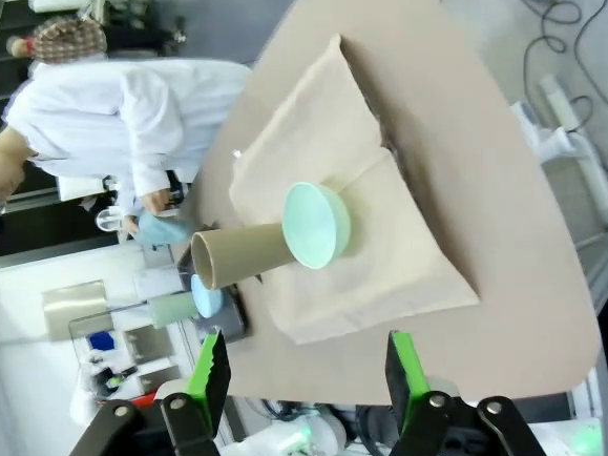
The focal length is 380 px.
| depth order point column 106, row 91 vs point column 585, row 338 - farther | Point column 106, row 91 |
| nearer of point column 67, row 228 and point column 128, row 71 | Point column 128, row 71 |
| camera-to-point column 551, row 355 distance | 30cm |
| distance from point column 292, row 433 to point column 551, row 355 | 92cm |
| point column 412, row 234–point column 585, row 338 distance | 22cm |
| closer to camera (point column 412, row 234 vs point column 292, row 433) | Point column 412, row 234 |
